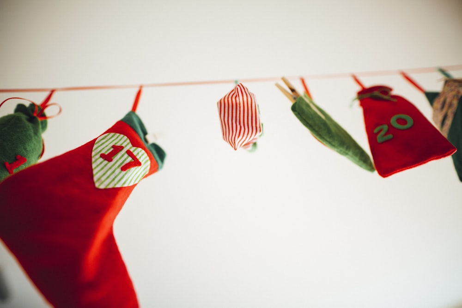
<question>I'm curious how wide the red drawstring pouch at (399, 132) is. (Unit: cm)</question>
<answer>8.4cm</answer>
<question>Please determine how far apart the red drawstring pouch at (399, 132) and the green stocking cuff at (142, 135) are. (Unit: cm)</question>
<answer>32.9cm</answer>
<question>What's the distance to the red hanging loop at (45, 106) from the camera position (cm)?</question>
<answer>32.0cm</answer>
<question>Give me the range from the camera to the red drawstring pouch at (399, 132). (Unit: cm)</question>
<answer>32.1cm</answer>
